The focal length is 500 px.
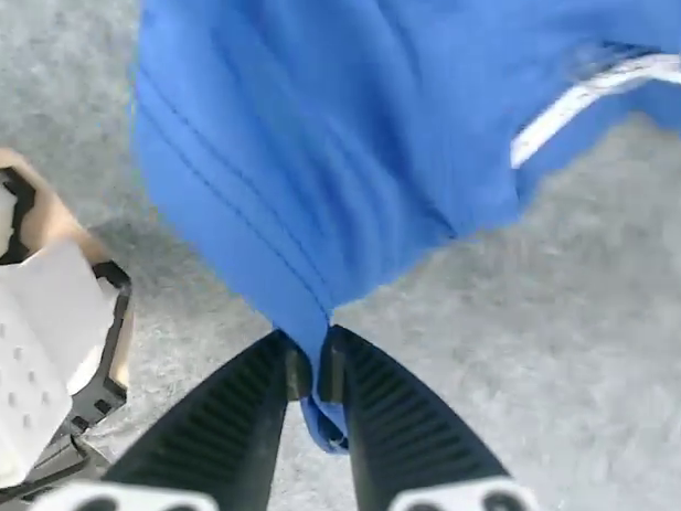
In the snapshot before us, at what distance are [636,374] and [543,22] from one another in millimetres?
187

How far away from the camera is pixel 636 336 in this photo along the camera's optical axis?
0.246 m

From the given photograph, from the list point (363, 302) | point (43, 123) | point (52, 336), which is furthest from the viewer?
point (363, 302)

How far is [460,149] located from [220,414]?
0.441ft

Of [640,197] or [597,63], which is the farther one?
[640,197]

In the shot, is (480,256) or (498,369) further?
(498,369)

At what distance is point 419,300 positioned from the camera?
0.770 feet

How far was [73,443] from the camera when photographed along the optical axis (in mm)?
269

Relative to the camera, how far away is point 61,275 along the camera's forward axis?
181 millimetres

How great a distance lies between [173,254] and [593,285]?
19.3 cm

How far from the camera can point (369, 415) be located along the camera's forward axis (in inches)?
4.01

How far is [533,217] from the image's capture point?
0.217 meters

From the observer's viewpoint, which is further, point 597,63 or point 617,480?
point 617,480

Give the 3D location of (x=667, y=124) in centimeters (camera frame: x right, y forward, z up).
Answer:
(13.3, 20.0, 5.4)

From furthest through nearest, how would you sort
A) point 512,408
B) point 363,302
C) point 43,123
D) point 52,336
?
point 512,408
point 363,302
point 43,123
point 52,336

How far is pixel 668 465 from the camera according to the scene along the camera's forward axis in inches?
11.28

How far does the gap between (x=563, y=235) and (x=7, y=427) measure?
216 mm

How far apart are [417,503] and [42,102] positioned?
7.80 inches

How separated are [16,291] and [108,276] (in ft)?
0.218

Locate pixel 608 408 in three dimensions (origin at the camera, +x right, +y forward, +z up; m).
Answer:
(0.146, 0.267, -0.083)

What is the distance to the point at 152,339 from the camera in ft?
0.788

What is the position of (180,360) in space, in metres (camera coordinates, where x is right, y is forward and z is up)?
(-0.078, 0.247, -0.051)

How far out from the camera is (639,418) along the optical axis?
270 millimetres
